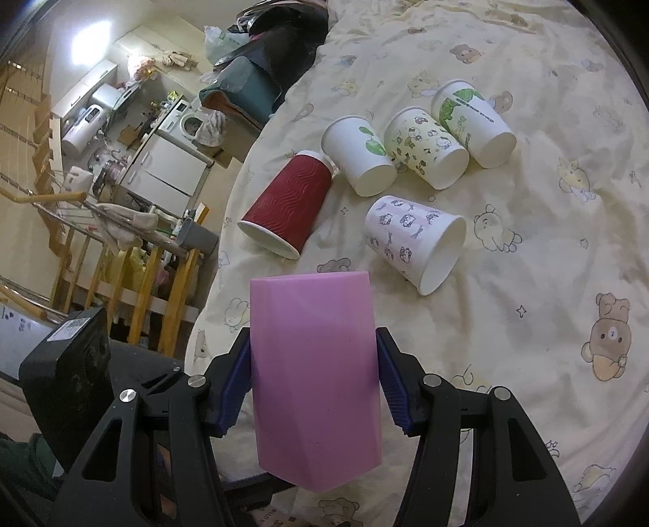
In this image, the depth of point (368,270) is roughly 248 mm.
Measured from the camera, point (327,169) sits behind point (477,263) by 127 mm.
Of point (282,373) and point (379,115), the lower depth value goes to point (282,373).
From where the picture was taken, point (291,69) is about 566 mm away.
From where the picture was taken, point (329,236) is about 297 mm away.
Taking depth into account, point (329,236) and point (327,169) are 91 mm apart.
